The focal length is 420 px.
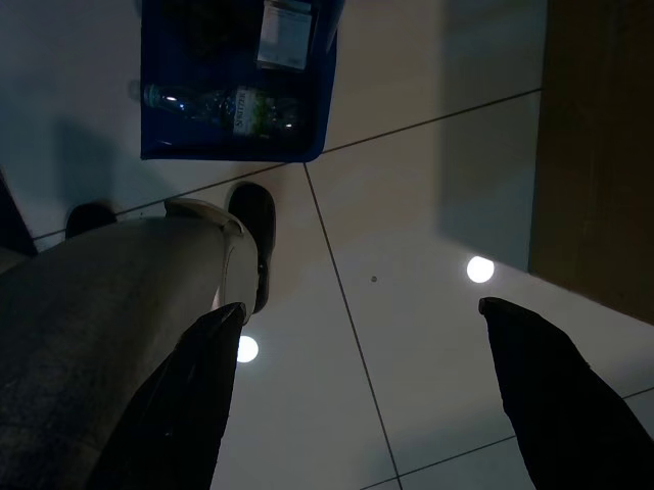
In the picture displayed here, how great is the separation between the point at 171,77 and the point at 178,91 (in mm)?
25

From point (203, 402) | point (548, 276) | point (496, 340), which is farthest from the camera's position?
point (548, 276)

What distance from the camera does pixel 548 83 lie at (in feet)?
1.975

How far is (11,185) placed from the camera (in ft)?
1.831

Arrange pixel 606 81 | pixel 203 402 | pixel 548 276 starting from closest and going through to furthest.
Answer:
pixel 203 402 < pixel 606 81 < pixel 548 276

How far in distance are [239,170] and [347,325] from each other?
285 millimetres

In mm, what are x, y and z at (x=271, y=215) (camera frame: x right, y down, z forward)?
(-82, -38, 595)

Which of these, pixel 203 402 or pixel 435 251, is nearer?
pixel 203 402

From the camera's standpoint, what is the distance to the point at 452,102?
1.958 feet

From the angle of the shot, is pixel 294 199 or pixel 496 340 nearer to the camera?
pixel 496 340

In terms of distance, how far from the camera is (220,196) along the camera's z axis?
1.916 feet

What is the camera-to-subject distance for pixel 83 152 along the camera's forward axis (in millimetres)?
552

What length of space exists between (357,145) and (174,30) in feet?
0.906

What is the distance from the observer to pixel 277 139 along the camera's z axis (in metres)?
0.546

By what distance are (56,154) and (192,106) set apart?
20.2cm

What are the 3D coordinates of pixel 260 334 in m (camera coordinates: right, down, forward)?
(-0.106, 0.143, 0.640)

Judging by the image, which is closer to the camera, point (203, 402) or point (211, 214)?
point (203, 402)

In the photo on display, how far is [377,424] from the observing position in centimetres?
68.1

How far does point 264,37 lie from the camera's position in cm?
51.9

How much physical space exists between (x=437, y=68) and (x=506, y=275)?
1.079 ft

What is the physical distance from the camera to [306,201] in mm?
599

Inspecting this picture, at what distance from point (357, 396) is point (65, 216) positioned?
0.511 m

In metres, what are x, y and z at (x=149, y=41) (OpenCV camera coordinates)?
(-0.225, -0.253, 0.514)
